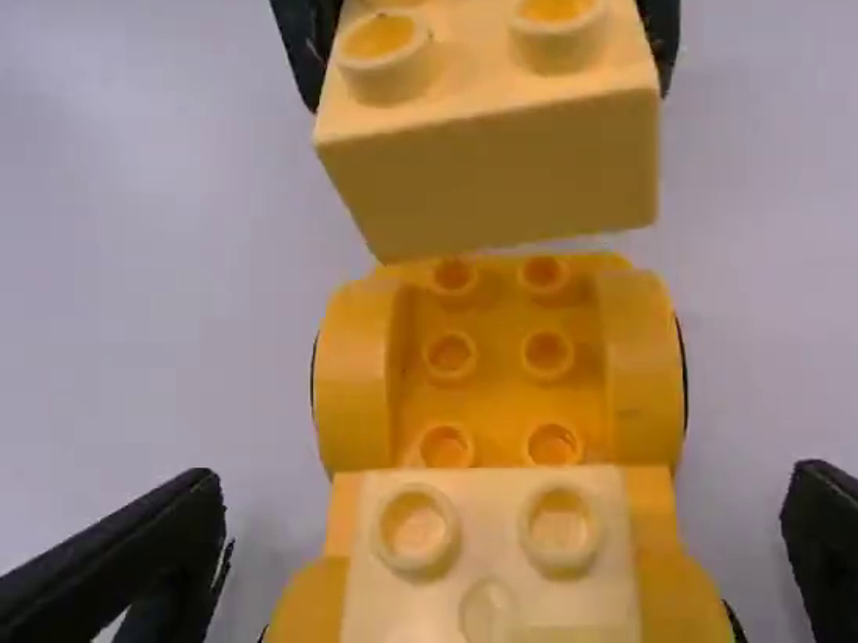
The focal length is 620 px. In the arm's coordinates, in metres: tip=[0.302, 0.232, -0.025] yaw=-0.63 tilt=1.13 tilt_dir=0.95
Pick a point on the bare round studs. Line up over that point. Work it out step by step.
Bare round studs: at (547, 355)
Where the gripper would land: (507, 499)
Gap right in the picture ≈ 0.007 m
Gap up in the picture ≈ 0.020 m
Picture right, in the arm's axes = (cos(yaw), sin(yaw)) = (cos(-0.63), sin(-0.63)) = (0.808, -0.589)
Picture up, in the arm's axes = (-sin(yaw), cos(yaw)) = (0.589, 0.808)
Move = gap right × picture right + gap up × picture up = 0.007 × (0.808, -0.589) + 0.020 × (0.589, 0.808) = (0.017, 0.012) m
Target = tip + move = (0.302, 0.232) + (0.017, 0.012) = (0.319, 0.244) m
Distance to move = √(0.017² + 0.012²) = 0.021 m
Lined up before moving (within 0.02 m)? 0.021 ≥ 0.02, so no
